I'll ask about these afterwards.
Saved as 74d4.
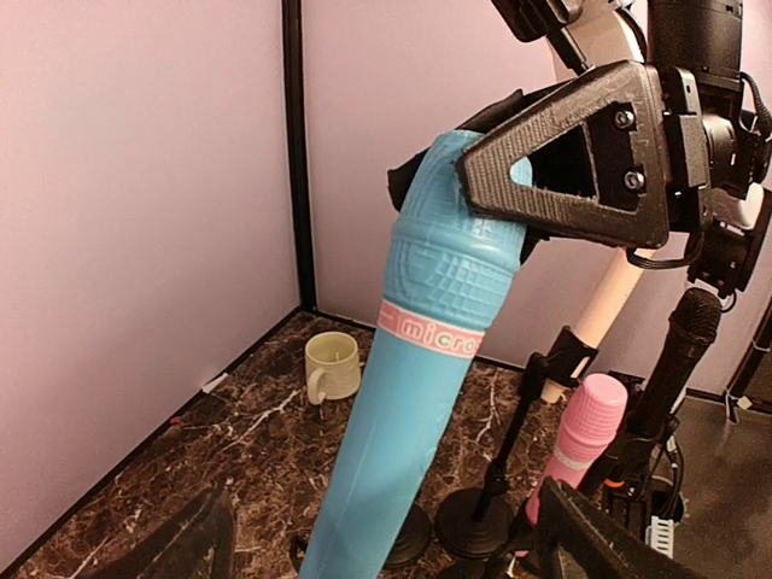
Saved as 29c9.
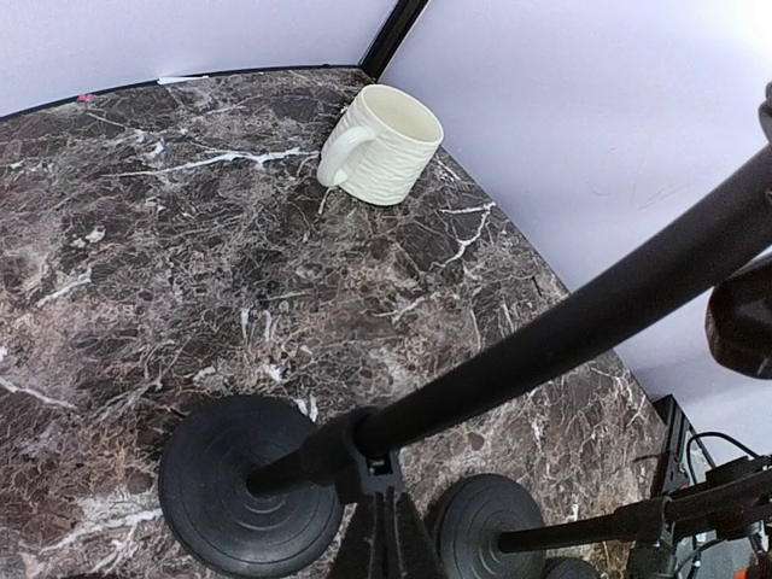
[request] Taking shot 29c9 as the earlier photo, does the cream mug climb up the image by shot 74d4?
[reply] no
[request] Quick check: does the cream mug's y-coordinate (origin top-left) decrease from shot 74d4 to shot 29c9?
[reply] yes
